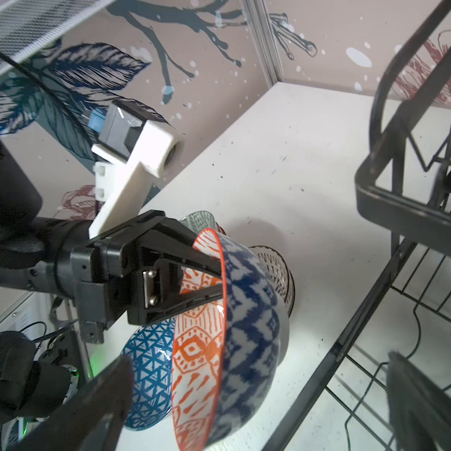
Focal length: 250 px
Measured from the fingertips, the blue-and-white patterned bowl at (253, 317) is 0.03 metres away.
